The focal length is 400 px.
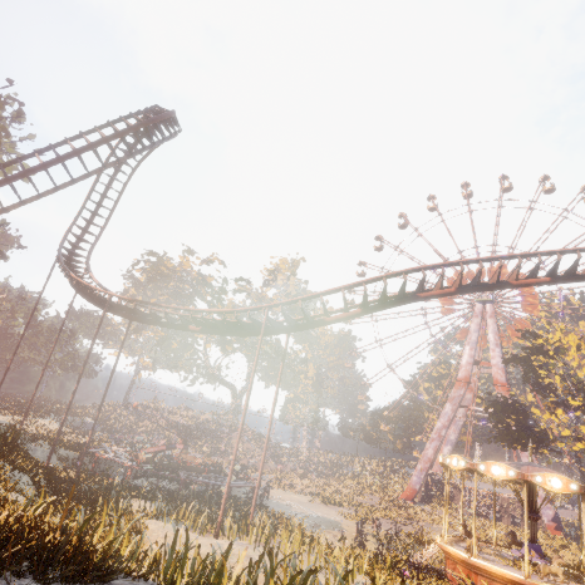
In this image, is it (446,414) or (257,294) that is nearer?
(446,414)

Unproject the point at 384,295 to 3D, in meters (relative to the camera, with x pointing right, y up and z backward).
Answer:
(4.07, -0.09, -18.24)

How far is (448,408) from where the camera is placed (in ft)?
173

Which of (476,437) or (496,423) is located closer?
(496,423)

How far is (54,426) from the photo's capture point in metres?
35.7

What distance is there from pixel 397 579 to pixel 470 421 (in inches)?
1797

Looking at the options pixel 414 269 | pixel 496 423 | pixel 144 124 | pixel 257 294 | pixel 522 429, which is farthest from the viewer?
pixel 257 294

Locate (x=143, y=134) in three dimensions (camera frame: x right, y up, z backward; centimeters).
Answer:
(-1161, 1229, -3006)

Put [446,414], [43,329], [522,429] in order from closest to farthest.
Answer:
[522,429]
[446,414]
[43,329]

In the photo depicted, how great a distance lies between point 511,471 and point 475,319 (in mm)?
42709

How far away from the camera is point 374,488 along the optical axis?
163 ft

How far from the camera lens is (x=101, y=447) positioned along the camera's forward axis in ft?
94.1

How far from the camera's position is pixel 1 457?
14.6m

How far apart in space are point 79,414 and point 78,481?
34.2 meters

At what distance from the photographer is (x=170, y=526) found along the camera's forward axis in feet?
49.3

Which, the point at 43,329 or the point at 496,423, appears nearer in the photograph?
the point at 496,423

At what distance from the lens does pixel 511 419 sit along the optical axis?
40.2 m

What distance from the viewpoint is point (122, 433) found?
47.6 m

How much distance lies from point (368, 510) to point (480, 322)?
3311cm

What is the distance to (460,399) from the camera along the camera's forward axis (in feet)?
173

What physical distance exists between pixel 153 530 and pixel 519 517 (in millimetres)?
46919

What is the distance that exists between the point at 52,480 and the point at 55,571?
1432 cm

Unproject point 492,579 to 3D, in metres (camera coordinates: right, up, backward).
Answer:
(7.80, -11.21, -16.80)
